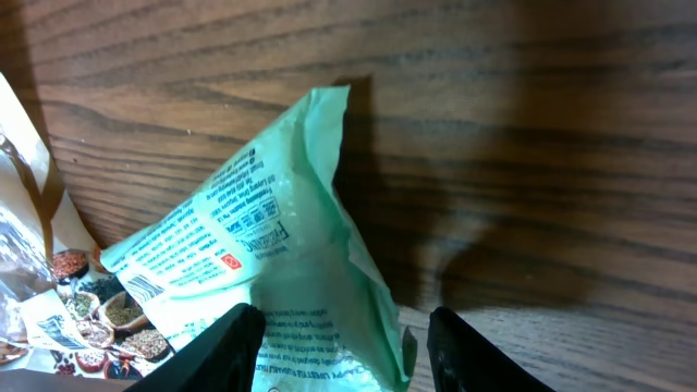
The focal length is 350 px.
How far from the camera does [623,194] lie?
0.073 meters

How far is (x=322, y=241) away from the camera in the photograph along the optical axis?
0.084 m

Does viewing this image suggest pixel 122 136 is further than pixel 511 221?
Yes

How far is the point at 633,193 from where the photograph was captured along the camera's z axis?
0.072m

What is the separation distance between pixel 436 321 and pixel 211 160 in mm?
83

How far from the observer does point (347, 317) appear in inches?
3.40

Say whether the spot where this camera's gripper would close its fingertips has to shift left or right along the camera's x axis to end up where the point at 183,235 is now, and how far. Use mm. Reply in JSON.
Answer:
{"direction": "left", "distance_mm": 46}

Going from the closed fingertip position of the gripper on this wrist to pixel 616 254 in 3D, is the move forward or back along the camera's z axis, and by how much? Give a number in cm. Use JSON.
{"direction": "back", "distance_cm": 1.7}

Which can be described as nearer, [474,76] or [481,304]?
[474,76]

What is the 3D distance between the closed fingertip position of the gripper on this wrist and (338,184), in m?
0.038

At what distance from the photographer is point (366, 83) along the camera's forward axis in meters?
0.085

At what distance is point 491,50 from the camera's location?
0.235 feet

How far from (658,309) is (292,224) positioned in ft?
0.280

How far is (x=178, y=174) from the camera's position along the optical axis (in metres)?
0.124

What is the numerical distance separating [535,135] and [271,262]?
0.224 ft

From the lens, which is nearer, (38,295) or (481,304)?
(481,304)

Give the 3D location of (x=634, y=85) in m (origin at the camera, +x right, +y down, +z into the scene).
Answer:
(0.054, -0.020, 0.065)

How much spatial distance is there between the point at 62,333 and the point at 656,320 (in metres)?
0.208

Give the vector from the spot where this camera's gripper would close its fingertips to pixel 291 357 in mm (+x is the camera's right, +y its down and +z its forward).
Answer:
(-15, 10, 1)

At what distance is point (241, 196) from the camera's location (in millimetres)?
86

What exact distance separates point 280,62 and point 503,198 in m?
0.065

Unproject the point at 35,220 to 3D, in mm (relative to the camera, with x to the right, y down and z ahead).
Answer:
(-128, 11, 144)

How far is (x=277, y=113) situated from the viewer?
0.321 ft

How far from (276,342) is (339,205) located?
0.146 ft

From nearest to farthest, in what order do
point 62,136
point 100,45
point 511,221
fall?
point 511,221, point 100,45, point 62,136

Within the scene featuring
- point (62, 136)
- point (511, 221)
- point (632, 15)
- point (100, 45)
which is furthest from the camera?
point (62, 136)

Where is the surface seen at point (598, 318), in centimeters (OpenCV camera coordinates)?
(6.1, 3.0, 8.5)
